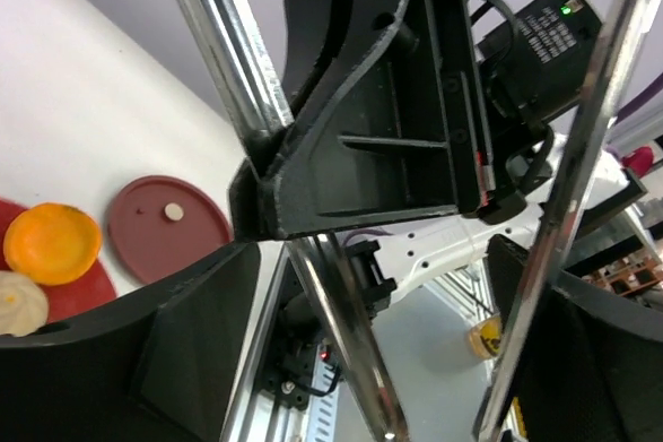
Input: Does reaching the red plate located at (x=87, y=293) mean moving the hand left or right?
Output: Left.
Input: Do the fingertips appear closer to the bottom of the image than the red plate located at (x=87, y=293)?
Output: No.
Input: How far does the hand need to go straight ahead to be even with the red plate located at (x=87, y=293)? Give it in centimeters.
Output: 8.3 centimeters.
